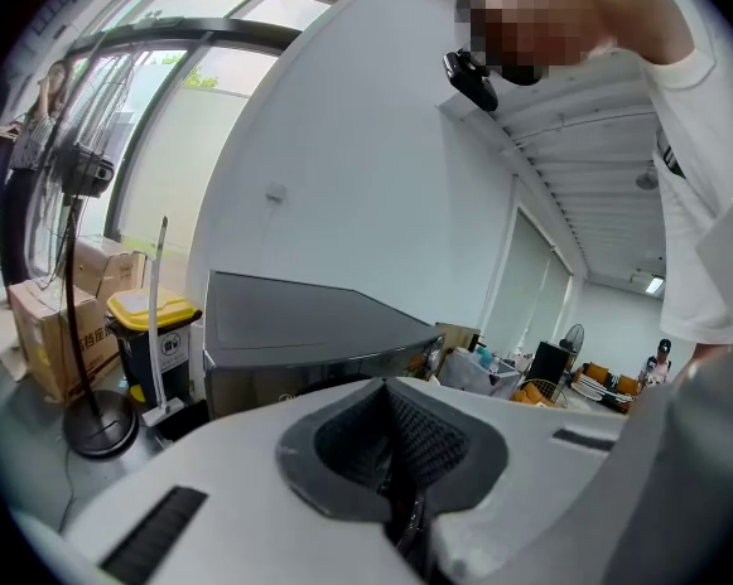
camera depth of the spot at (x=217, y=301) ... 0.3m
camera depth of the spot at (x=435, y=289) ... 1.4m
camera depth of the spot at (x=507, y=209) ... 1.6m
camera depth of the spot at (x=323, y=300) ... 0.6m
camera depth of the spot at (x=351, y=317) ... 0.5m
